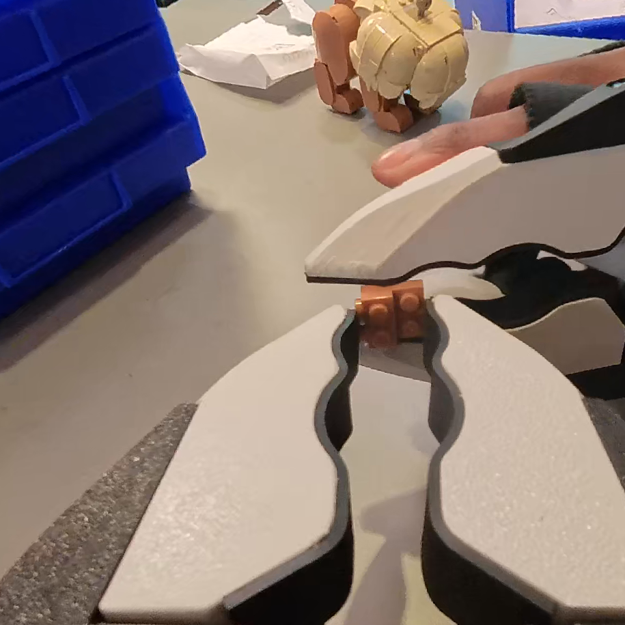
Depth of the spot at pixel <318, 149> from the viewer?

40.4 centimeters

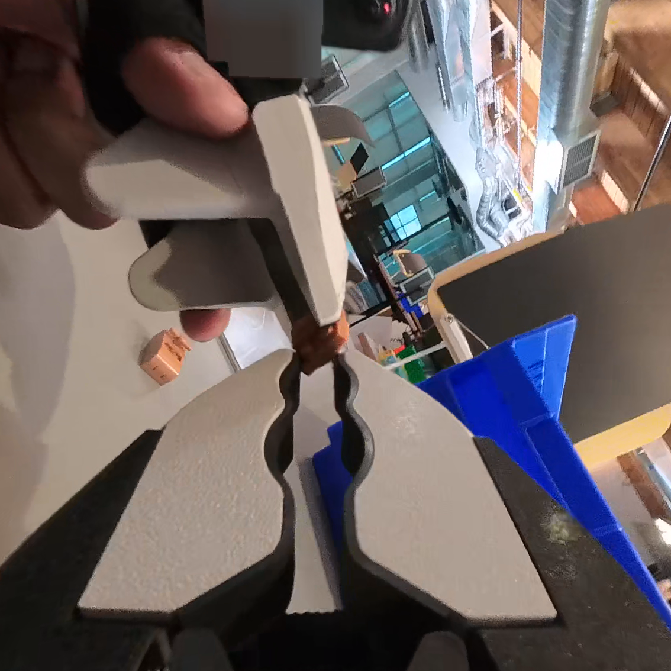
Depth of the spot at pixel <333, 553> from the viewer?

33.4 centimeters

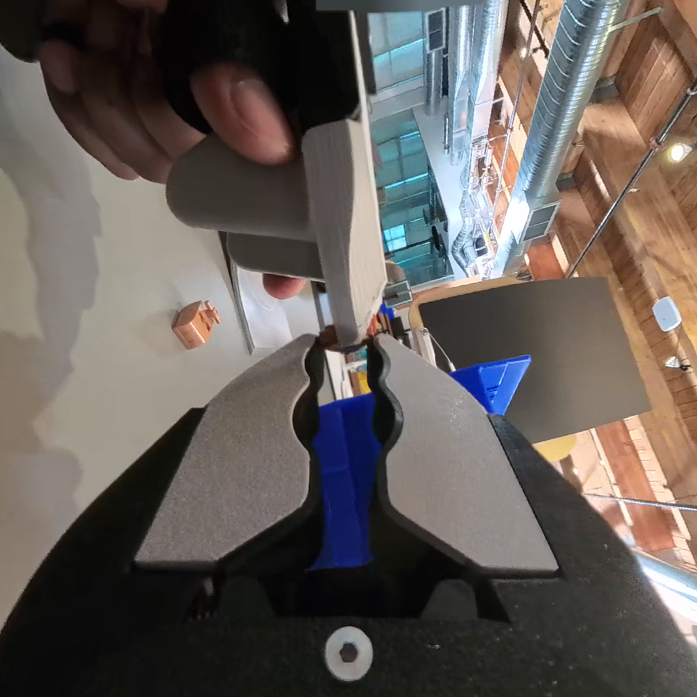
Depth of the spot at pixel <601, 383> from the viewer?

76.1 centimeters

